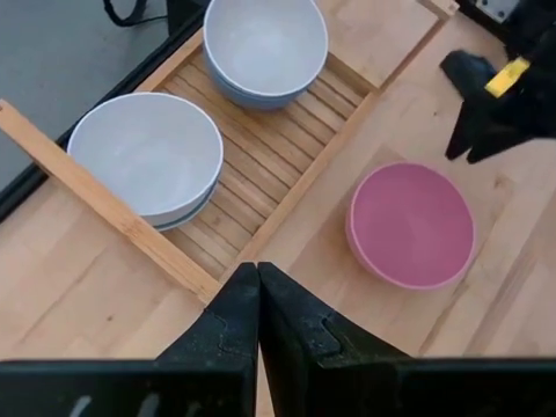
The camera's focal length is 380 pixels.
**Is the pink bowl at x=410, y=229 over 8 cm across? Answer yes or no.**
yes

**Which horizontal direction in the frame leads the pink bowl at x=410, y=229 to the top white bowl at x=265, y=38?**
left

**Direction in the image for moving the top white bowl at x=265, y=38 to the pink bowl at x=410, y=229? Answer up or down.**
down

